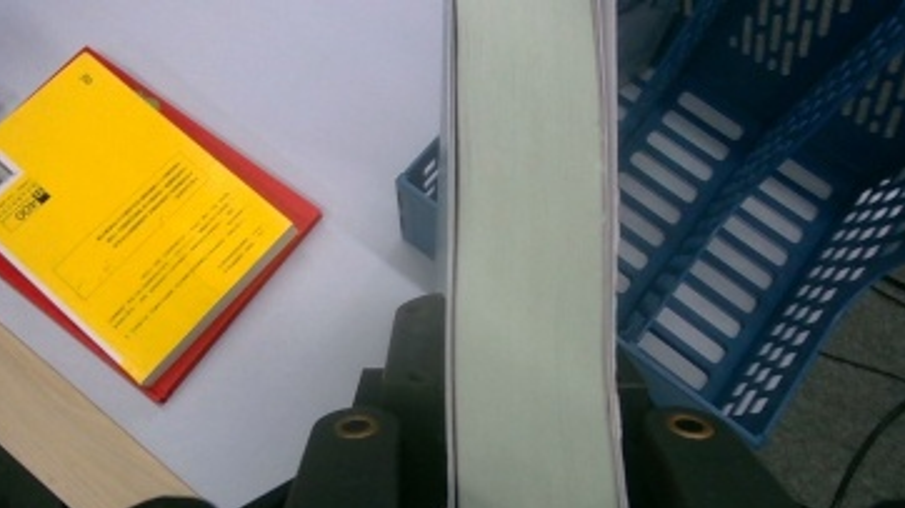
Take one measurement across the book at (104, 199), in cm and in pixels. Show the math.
Actual span ≈ 22.6 cm
Edges: (4, 119), (241, 308)
Apparent span = √((241 − 4)² + (308 − 119)²) = 303 px
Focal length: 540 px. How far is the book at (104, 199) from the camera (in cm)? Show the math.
Distance from the camera = focal length × actual span / apparent span = 540 × 22.6 / 303 = 40.3 cm
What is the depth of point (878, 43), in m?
0.282
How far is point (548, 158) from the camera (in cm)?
7.4
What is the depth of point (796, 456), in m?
0.999
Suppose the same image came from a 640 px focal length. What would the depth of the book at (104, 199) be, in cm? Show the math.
Distance from the camera = focal length × actual span / apparent span = 640 × 22.6 / 303 = 47.7 cm
